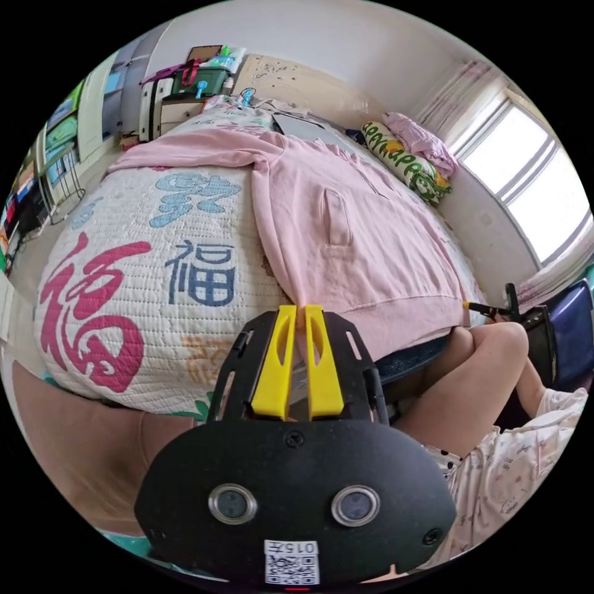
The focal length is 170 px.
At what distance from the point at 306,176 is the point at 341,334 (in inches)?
15.67

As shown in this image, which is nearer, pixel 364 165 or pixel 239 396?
pixel 239 396

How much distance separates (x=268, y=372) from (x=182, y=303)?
15.1cm

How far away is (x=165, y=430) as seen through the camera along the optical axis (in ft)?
0.46

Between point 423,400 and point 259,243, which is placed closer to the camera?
point 259,243

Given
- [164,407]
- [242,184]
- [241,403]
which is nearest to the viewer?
[241,403]

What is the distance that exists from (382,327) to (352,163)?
68.6 cm

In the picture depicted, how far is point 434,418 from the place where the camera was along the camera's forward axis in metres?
0.24

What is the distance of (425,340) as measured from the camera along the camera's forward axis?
11.76 inches

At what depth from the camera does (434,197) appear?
47.40 inches

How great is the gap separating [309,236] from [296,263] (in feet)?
0.24

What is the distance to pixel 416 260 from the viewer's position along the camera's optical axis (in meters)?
0.37

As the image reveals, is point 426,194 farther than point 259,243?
Yes

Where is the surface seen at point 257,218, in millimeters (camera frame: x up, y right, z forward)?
(135, -67, 255)

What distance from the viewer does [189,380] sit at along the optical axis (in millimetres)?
170

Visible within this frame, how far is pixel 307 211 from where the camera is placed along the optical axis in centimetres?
28.8

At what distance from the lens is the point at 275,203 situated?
26.6cm

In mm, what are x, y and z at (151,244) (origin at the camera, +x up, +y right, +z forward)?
(78, -197, 173)

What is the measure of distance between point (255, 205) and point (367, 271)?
22.1 cm

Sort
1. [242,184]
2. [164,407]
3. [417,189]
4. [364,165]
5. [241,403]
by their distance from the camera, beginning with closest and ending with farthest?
[241,403]
[164,407]
[242,184]
[364,165]
[417,189]

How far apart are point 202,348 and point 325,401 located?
159 millimetres

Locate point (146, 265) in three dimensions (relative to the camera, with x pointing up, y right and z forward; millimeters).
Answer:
(46, -185, 160)

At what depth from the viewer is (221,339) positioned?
17.9 centimetres
